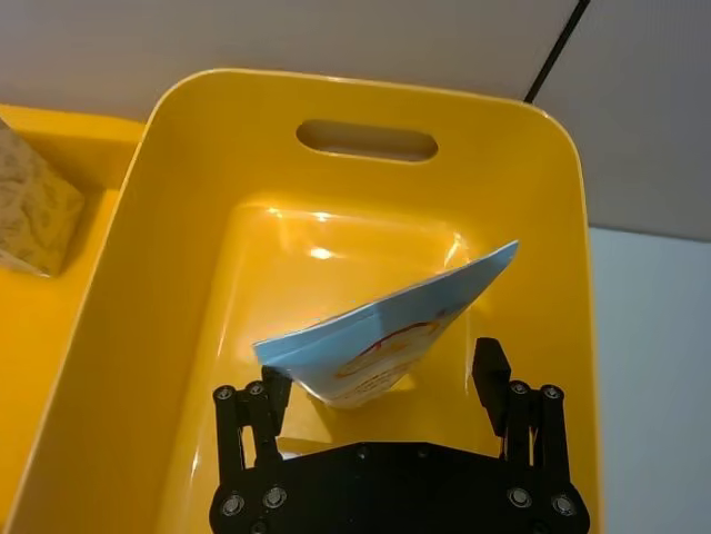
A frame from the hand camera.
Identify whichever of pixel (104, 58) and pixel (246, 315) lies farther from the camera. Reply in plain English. The more distant is pixel (246, 315).
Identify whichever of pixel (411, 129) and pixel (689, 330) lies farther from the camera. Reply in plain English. The more distant is pixel (689, 330).
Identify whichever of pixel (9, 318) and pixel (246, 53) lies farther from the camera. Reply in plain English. The more distant is pixel (9, 318).
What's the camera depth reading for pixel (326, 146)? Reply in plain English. It's 26.5 centimeters away.
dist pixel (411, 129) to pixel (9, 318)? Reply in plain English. Close to 28.5 centimeters.
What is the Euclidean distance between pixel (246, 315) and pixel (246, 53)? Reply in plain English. 15.9 centimeters
